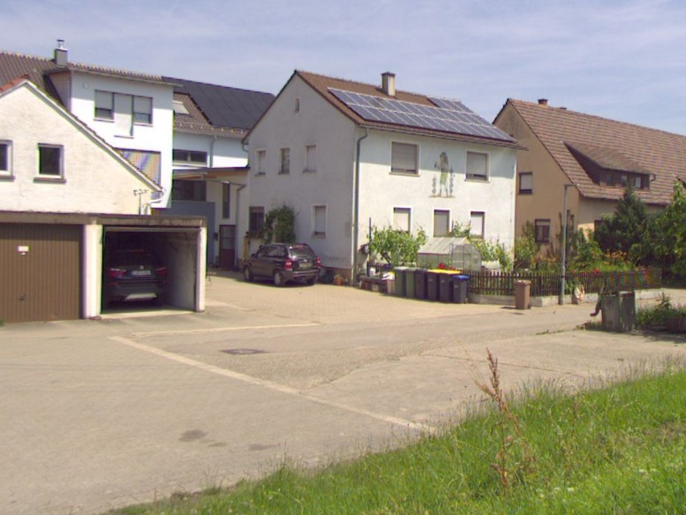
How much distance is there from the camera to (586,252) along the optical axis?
1327 inches

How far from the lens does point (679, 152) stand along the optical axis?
173 ft

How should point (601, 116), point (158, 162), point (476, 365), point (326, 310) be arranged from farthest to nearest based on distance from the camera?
point (601, 116), point (158, 162), point (326, 310), point (476, 365)

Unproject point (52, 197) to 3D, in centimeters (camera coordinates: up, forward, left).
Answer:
(182, 2307, 901)

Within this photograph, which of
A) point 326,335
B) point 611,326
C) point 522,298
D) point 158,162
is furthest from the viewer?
point 158,162

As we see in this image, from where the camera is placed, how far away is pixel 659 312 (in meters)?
18.2

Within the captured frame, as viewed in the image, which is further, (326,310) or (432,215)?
(432,215)

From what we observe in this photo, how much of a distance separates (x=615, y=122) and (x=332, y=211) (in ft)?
92.5

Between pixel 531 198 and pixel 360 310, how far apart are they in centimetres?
2385

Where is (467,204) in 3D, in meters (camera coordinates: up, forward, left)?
(2.46, 34.61, -6.02)

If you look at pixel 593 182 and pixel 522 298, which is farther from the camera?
pixel 593 182

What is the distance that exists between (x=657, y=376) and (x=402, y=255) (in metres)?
21.4

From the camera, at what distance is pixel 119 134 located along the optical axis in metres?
36.3

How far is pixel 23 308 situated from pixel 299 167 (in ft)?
58.4

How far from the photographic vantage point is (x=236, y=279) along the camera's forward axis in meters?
33.0

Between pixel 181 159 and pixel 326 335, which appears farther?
pixel 181 159

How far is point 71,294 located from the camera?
58.4 ft

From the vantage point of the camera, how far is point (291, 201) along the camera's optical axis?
34004 millimetres

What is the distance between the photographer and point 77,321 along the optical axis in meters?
17.5

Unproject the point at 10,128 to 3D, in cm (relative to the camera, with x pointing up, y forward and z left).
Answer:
(373, 2222, 992)

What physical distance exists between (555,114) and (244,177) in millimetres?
20898

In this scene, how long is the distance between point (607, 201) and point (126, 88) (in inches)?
1072

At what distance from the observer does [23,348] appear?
44.8 ft
